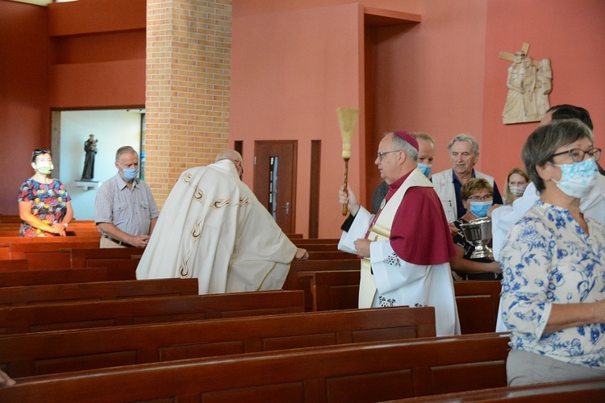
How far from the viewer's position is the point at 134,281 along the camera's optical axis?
4121 millimetres

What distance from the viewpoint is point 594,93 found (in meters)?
8.83

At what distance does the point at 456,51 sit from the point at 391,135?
743 cm

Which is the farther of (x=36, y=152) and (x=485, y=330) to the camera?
(x=36, y=152)

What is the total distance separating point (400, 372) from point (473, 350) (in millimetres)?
314

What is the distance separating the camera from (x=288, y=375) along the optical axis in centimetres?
234

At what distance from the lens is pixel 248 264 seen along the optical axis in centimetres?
484

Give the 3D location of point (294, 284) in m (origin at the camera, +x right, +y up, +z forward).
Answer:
(-0.06, -0.61, 5.42)

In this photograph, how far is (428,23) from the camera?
36.3 feet

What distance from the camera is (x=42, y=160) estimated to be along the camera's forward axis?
7273 millimetres

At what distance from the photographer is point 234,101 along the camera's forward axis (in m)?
12.1

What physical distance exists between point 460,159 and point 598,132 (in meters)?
4.54

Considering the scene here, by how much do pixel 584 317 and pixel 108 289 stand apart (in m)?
2.77

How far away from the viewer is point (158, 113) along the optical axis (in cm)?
1009

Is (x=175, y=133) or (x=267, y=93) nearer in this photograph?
(x=175, y=133)

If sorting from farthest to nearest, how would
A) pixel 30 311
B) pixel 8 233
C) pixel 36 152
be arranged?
pixel 8 233
pixel 36 152
pixel 30 311

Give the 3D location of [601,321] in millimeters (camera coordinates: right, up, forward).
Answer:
(813, -326, 2023)

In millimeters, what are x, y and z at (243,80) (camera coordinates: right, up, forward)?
(-960, 1965, 12047)

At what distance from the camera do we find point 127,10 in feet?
47.7

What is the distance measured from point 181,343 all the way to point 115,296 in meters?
1.37

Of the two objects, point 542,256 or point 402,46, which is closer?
point 542,256

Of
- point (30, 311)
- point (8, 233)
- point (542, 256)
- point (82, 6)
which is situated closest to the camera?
point (542, 256)

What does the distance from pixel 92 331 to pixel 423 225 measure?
1653mm
